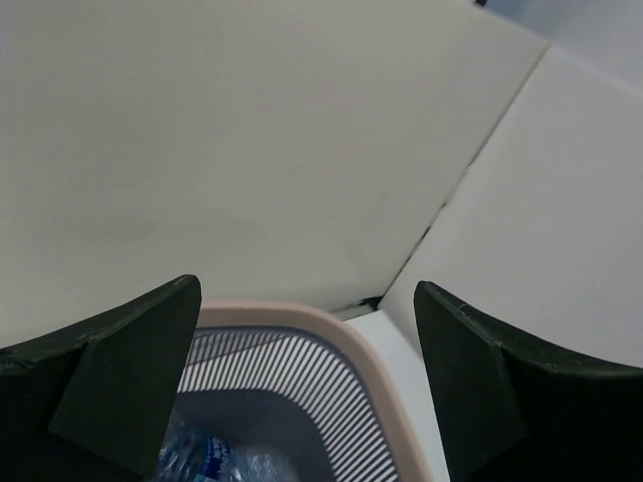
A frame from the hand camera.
Input: What's the depth of the point at <338, 434> in this frame?
Options: 34.4 centimetres | 74.1 centimetres | 159.4 centimetres
Output: 34.4 centimetres
Input: In terms of distance to the camera, which is greater: the point at <618, 20> or the point at <75, 160>?
Options: the point at <618, 20> | the point at <75, 160>
Output: the point at <618, 20>
Input: the depth at the point at <476, 52>?
Options: 134.7 centimetres | 82.0 centimetres | 49.9 centimetres
Output: 49.9 centimetres
